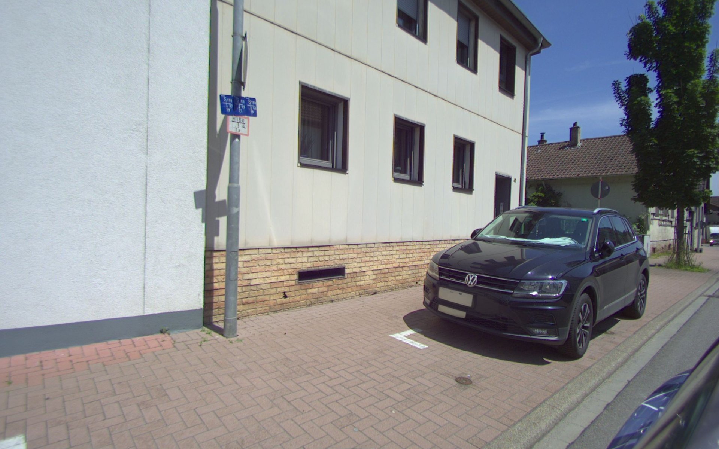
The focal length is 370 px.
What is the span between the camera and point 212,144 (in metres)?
4.34

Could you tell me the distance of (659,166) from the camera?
12.7 metres

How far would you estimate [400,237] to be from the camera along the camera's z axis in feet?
22.5

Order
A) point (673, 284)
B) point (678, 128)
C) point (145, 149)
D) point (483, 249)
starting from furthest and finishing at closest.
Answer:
point (678, 128), point (673, 284), point (483, 249), point (145, 149)

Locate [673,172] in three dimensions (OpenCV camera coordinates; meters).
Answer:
(10.91, -1.57, 12.74)

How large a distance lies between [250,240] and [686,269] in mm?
14193

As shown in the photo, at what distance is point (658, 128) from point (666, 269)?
4655mm

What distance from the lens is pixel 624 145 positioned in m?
20.3

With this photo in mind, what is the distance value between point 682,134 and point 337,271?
1315cm

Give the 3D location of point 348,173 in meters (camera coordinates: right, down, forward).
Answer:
(-0.10, -0.71, 5.89)

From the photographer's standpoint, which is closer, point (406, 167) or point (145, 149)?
point (145, 149)

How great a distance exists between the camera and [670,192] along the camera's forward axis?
495 inches

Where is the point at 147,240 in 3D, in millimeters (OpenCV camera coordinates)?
(-2179, 208, 3912)

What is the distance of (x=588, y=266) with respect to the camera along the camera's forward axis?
3985mm

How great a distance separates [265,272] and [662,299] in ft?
24.5

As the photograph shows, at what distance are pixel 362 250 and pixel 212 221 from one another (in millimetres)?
2569

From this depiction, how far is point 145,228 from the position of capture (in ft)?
12.8

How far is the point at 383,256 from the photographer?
21.6 feet

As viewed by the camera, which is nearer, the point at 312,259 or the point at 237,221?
the point at 237,221

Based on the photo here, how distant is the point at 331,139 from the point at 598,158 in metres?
19.7

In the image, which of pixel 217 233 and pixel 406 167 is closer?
pixel 217 233

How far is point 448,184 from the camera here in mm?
7967

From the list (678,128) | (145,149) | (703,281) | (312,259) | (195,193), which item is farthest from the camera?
(678,128)
